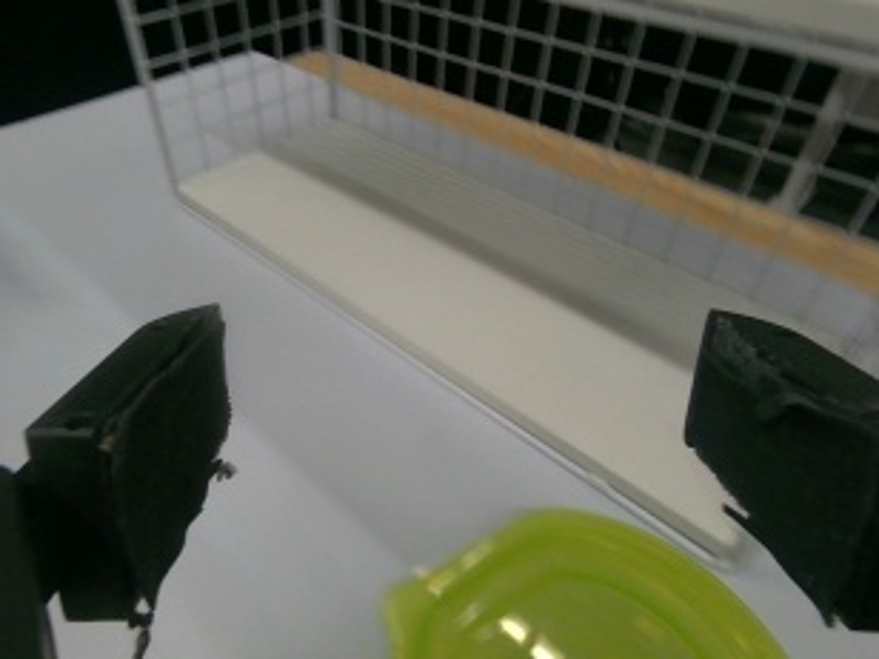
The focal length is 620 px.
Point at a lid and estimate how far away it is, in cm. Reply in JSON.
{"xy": [577, 586], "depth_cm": 23.0}
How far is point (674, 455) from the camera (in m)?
0.266
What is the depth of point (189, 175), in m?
0.443
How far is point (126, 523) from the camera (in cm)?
6.4
